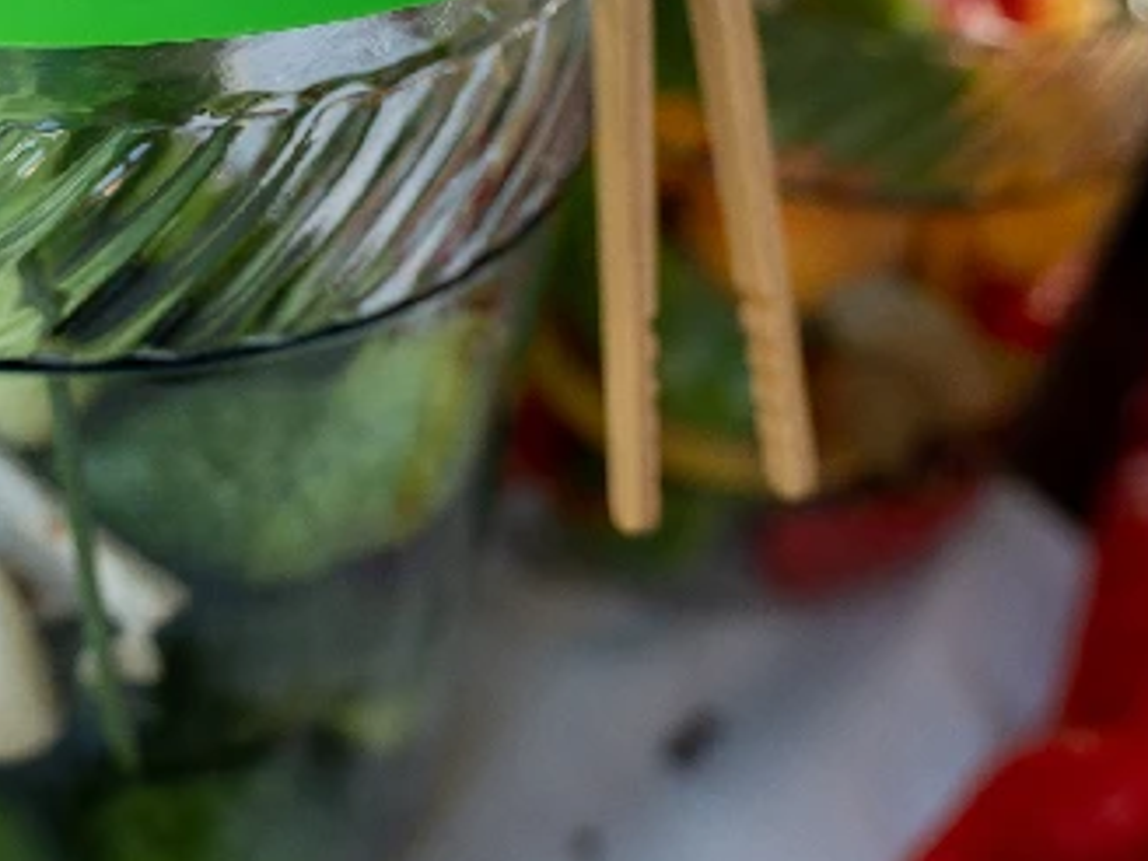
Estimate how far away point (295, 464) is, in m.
0.339
